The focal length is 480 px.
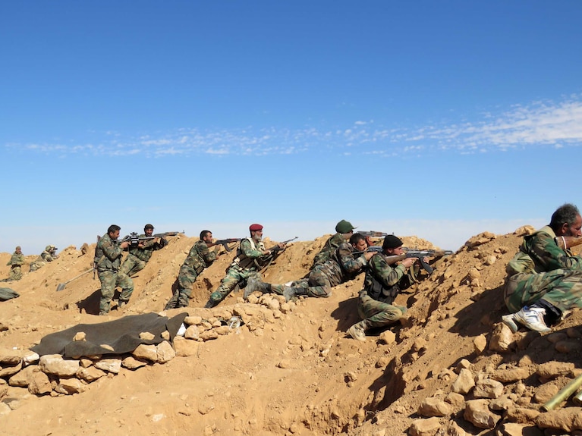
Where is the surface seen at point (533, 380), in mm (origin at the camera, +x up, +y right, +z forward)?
(-1207, 1798, 3598)

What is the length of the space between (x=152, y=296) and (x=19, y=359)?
5967mm

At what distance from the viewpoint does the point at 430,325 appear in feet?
18.1

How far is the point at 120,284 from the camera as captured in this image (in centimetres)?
1169

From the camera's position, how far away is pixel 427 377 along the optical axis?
4467mm

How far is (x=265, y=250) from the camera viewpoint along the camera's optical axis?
10616 mm

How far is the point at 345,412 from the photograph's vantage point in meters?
5.09

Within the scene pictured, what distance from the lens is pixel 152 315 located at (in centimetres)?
747

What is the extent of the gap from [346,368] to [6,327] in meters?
5.98

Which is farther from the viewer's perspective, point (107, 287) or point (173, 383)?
point (107, 287)

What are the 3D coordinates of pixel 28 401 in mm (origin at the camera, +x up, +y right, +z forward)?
(-2310, -3300, 6073)

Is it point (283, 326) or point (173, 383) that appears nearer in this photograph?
point (173, 383)

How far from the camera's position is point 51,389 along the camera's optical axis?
6.18m

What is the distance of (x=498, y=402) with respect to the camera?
11.2 ft

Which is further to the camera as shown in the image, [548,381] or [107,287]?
[107,287]

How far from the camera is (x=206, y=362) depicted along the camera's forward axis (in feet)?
22.1

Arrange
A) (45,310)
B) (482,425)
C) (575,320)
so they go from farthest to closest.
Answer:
(45,310)
(575,320)
(482,425)

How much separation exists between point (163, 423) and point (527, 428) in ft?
13.0

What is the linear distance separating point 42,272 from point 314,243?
1206 centimetres

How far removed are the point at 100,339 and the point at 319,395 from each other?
3440 mm

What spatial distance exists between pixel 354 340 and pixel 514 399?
10.5 feet

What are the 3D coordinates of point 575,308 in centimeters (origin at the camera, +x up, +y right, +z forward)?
(-79, 249, 424)

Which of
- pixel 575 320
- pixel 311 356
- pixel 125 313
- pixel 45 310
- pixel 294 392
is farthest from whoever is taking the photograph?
pixel 125 313
